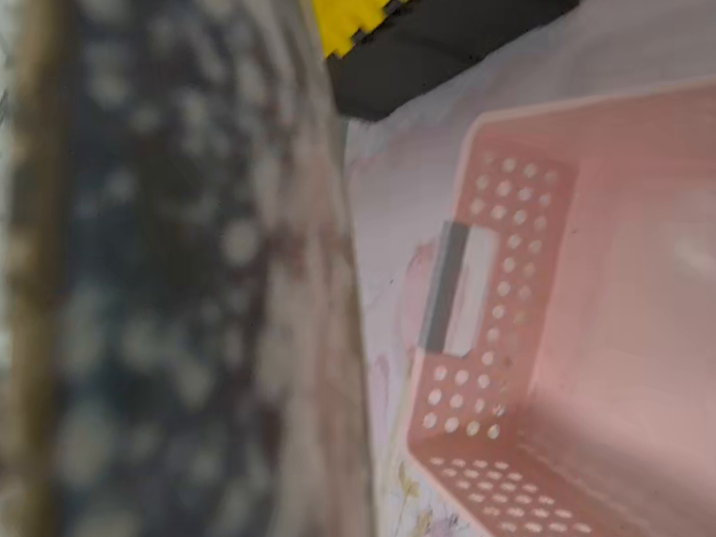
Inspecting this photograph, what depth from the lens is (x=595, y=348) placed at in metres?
0.423

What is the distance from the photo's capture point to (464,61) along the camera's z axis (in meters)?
0.595

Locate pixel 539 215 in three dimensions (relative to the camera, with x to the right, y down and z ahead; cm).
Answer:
(11.7, -3.4, 45.5)

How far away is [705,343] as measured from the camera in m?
0.357

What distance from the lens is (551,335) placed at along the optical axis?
461 millimetres

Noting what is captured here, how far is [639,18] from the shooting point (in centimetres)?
44.2

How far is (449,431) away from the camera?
1.481 ft

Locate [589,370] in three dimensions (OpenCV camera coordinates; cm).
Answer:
(13.7, 5.6, 42.4)

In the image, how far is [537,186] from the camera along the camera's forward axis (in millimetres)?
451

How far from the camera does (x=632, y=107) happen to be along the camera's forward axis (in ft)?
1.088

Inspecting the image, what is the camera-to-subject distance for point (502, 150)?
438mm

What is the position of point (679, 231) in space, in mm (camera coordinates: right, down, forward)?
(171, -20, 381)
